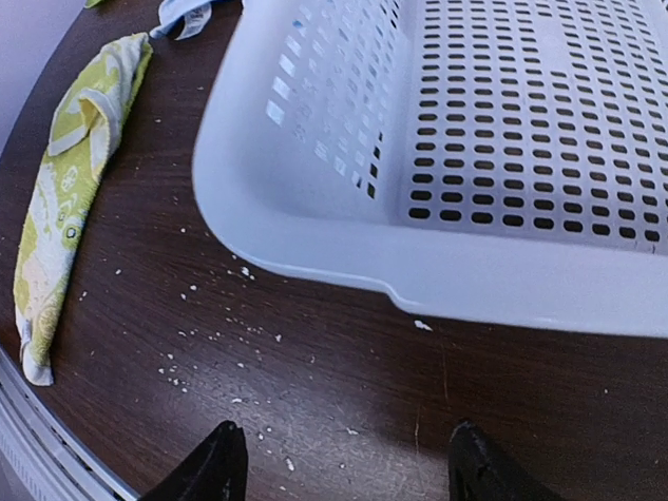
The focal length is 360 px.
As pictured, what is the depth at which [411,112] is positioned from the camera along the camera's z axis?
7.51 inches

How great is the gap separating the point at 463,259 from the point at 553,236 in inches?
4.51

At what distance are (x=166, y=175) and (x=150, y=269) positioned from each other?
2.83 inches

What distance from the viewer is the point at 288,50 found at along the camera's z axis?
0.374ft

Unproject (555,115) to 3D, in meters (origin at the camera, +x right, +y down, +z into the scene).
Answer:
(0.122, -0.075, 0.162)

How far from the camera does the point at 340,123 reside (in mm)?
145

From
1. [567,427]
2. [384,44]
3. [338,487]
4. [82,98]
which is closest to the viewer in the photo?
[567,427]

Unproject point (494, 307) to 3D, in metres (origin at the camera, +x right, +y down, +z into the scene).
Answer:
(0.031, 0.011, 0.064)

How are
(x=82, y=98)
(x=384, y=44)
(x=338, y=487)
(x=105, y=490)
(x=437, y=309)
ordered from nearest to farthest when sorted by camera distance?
(x=437, y=309), (x=338, y=487), (x=384, y=44), (x=105, y=490), (x=82, y=98)

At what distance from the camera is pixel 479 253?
69 millimetres

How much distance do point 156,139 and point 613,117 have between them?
0.326 m

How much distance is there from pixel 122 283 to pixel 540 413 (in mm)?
280

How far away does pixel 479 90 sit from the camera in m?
0.180

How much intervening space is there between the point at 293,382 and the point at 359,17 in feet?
0.631

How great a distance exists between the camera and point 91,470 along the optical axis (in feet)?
0.693

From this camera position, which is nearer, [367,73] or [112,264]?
[367,73]

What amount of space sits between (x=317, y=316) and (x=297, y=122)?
0.102m

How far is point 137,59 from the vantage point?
284 mm

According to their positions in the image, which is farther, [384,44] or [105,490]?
[105,490]

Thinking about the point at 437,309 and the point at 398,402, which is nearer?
the point at 437,309

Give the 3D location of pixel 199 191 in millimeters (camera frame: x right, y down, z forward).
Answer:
(-36, -16, 91)

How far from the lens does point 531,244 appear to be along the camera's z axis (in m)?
0.066

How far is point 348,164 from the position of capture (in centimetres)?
15.1
